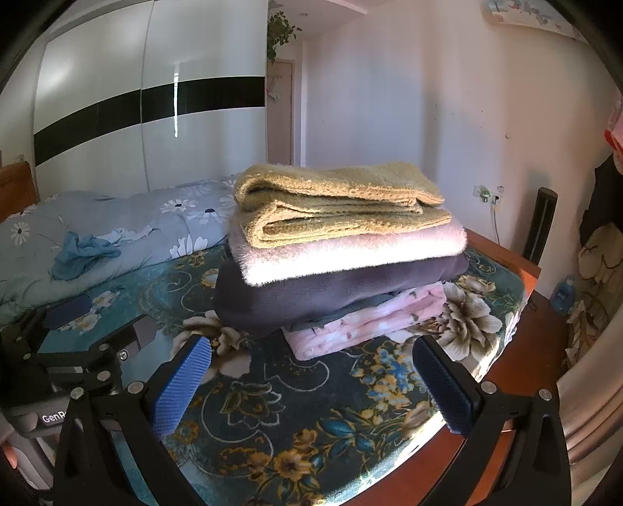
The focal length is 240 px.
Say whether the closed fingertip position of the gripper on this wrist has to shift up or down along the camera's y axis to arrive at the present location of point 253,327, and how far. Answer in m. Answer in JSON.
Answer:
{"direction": "down", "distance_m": 0.033}

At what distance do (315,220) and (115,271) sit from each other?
614 mm

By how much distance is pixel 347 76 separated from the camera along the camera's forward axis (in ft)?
6.904

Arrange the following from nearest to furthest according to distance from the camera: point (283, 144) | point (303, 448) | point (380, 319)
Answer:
point (303, 448)
point (380, 319)
point (283, 144)

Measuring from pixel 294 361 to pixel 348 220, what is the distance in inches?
8.45

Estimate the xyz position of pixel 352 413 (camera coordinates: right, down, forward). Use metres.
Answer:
(0.054, 0.184, 0.258)

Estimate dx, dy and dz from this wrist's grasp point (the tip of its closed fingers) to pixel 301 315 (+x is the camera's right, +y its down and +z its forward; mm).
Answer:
(-11, 20, 150)

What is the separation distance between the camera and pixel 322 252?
0.824 ft

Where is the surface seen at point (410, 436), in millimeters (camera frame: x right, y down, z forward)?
(125, 211, 224)

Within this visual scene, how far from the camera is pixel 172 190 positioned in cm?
119.1

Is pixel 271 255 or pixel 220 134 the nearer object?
pixel 271 255

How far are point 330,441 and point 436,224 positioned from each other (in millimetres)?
304

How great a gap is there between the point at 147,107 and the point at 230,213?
1.473 m

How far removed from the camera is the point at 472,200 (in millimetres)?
1476

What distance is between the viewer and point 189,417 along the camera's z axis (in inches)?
9.35

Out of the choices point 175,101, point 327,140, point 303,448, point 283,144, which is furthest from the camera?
point 283,144

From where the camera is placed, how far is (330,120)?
2643mm

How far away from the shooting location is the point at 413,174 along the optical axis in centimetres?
30.7

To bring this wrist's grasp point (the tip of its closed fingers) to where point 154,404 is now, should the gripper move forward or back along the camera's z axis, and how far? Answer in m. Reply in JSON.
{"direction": "back", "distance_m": 0.071}

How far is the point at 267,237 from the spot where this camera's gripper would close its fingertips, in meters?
0.126

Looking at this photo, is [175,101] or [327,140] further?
[327,140]

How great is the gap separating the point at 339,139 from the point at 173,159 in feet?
6.453

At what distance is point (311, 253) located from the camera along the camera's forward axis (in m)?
0.249

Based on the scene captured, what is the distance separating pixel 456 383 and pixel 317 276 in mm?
209

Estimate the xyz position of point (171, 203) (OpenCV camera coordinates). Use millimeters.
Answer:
(-675, -311, 995)

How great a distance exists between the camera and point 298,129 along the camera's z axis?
319.8cm

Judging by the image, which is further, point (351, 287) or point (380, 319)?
point (380, 319)
